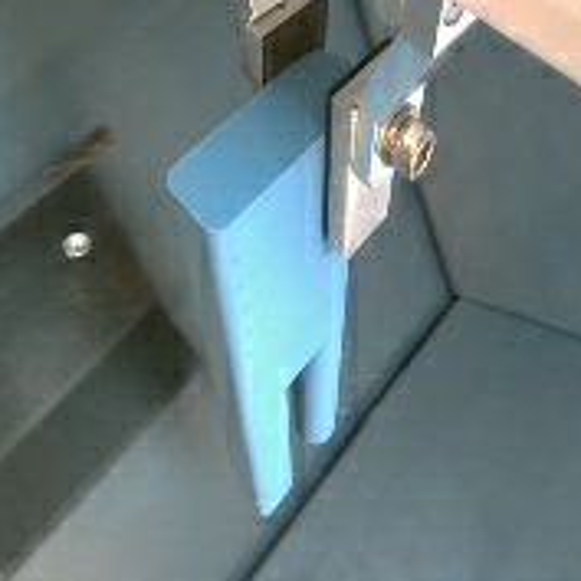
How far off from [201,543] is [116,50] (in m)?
0.227

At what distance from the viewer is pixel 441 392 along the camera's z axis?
0.391m

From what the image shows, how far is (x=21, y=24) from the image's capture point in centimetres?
25.6

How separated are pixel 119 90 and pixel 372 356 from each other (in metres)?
0.226

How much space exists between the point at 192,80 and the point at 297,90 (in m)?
0.186

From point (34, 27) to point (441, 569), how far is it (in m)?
0.344

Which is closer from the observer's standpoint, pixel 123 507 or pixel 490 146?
pixel 123 507

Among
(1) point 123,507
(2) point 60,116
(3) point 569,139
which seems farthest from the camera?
(3) point 569,139

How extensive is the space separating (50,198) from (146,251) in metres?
0.055

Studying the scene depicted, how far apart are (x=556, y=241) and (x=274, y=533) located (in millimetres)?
267

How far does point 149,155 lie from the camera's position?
0.294m

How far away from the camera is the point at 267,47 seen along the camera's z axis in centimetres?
13.3

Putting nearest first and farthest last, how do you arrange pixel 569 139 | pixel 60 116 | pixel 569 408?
pixel 60 116
pixel 569 139
pixel 569 408

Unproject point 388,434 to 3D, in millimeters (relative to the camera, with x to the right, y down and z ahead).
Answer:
(72, 80, 376)

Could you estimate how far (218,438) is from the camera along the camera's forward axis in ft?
1.070

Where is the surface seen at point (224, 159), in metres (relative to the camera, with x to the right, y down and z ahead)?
(-0.016, -0.024, 0.127)

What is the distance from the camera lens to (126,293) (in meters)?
0.284

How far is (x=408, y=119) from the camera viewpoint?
0.115 meters

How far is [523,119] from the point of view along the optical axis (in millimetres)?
363

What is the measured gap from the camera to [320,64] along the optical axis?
0.462ft

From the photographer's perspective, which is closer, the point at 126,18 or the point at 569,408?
the point at 126,18

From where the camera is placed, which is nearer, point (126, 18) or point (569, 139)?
point (126, 18)

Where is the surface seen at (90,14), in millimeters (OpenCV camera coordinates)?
(-107, -111, 273)
